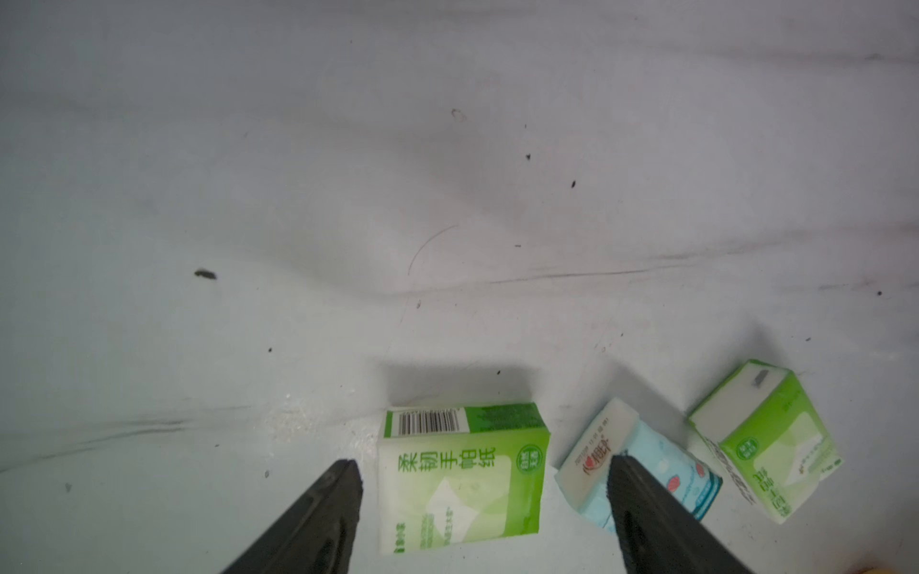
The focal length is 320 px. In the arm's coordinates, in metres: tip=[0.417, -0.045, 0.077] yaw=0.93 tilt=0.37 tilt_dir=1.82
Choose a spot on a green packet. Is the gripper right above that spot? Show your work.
Green packet: pixel (461, 459)
Where the gripper would land: (439, 376)
Error right in the image: about 0.004 m
Error up in the image: about -0.023 m
Image right, in the arm's axes = (cos(yaw), sin(yaw)) = (cos(0.93), sin(0.93)) = (0.598, 0.802)
Image up, in the arm's axes = (-sin(yaw), cos(yaw)) = (-0.802, 0.598)
Move = error right * image right + error up * image up = 0.004 * (0.598, 0.802) + (-0.023) * (-0.802, 0.598) = (0.021, -0.011) m
Goal = tip + move = (0.417, -0.045) + (0.021, -0.011) = (0.438, -0.056) m
Distance to move = sqrt(0.021^2 + (-0.011)^2) = 0.024 m
Lined up (within 0.02 m)? 0.024 >= 0.02, so no
